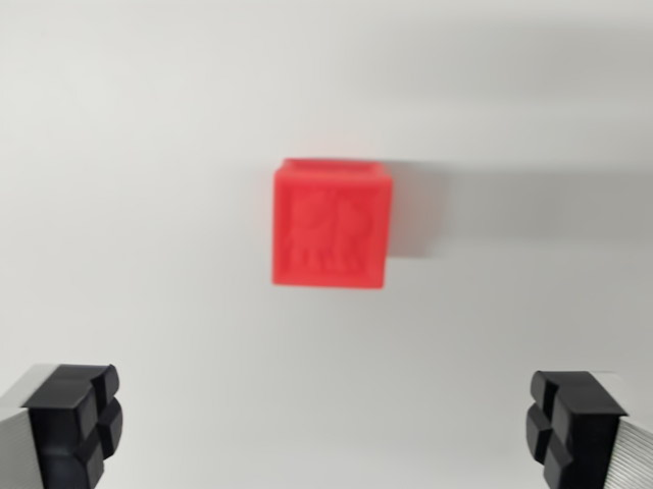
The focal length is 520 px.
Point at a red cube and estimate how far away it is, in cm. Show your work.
Position in the image: (332, 204)
Edge pixels: (274, 220), (388, 225)
Apparent span = √((388 - 274)² + (225 - 220)²) = 114 px
True span ≈ 5.2 cm
Depth = focal length · true span / apparent span = 520 · 5.2 / 114 = 23.7 cm
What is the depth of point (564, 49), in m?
0.260
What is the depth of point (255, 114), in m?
0.270
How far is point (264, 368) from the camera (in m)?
0.312
